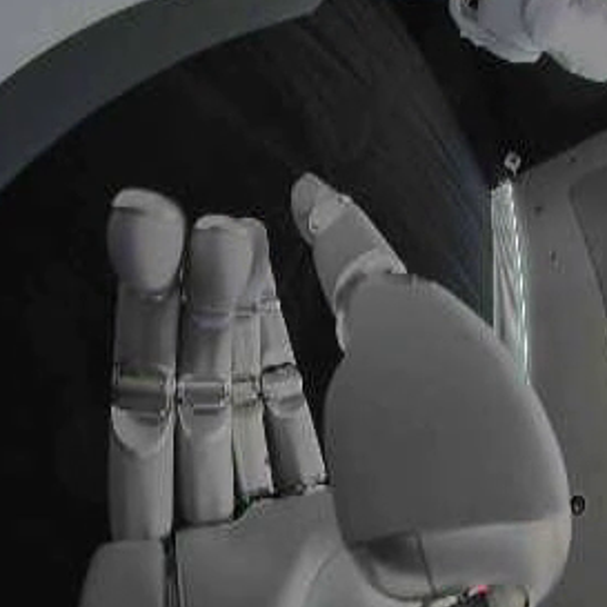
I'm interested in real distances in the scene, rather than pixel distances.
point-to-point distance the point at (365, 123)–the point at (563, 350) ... 148 centimetres
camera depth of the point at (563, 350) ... 129 centimetres
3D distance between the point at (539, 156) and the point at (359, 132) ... 234 centimetres
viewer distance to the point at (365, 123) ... 126 centimetres
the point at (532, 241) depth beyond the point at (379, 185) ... 66 centimetres
